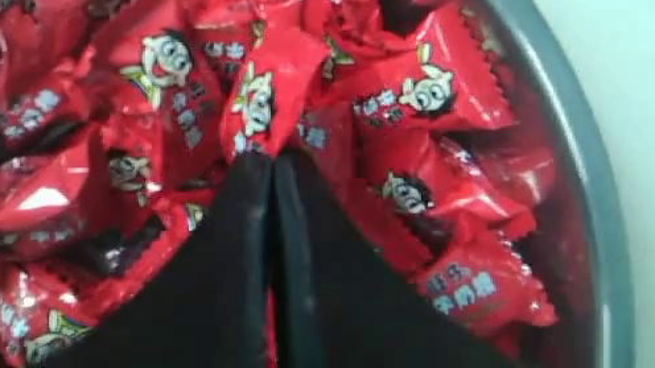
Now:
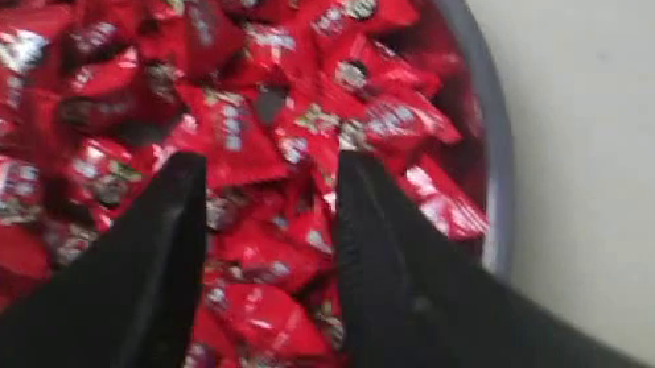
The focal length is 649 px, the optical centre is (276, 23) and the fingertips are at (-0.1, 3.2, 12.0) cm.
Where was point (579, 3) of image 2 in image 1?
out of view
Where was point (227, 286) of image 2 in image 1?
out of view
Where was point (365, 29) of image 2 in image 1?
[430, 128]
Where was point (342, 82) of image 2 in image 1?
[390, 200]
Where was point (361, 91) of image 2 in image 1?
[416, 218]
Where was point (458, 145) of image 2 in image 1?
[551, 325]
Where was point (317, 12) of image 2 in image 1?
[363, 92]
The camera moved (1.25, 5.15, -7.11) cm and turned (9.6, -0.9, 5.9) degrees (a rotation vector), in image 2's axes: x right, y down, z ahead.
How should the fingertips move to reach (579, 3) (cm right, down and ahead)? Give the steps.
Match in image 1: out of view, so can't triangulate
Depth ~ 25.4 cm
Right of the camera ~ 11.7 cm
Down from the camera ~ -0.8 cm
From the fingertips = (right, down, depth) - fingertips = (11.7, -0.8, 25.4) - (-0.1, 3.2, 12.0) = (11.8, -4.0, 13.4) cm
Between the fingers? no
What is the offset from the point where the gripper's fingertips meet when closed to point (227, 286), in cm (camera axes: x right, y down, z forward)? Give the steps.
Match in image 1: out of view, so can't triangulate
Depth ~ 19.0 cm
Right of the camera = (x - centre x) * depth / focal length = (227 - 276) * 19.0 / 649 = -1.4 cm
Down from the camera = (y - centre y) * depth / focal length = (286 - 23) * 19.0 / 649 = 7.7 cm
From the fingertips = (right, down, depth) - fingertips = (-1.4, 7.7, 19.0) - (-0.1, 3.2, 12.0) = (-1.3, 4.5, 7.0) cm
Between the fingers? no
